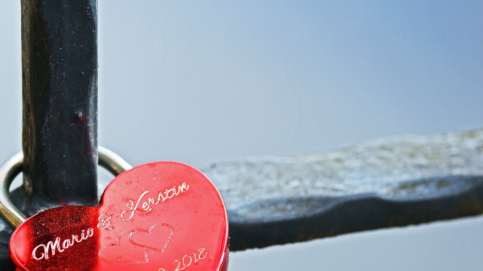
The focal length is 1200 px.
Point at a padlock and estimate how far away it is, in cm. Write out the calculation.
Position in the image: (124, 249)
Edge pixels: (9, 248), (227, 249)
Apparent span = sqrt((227 - 9)^2 + (249 - 248)^2) = 218 px
True span ≈ 5.1 cm
Distance from the camera = focal length * true span / apparent span = 1200 * 5.1 / 218 = 28.1 cm
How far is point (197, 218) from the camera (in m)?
0.296
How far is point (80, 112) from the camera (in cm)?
29.9
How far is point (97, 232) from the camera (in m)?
0.289
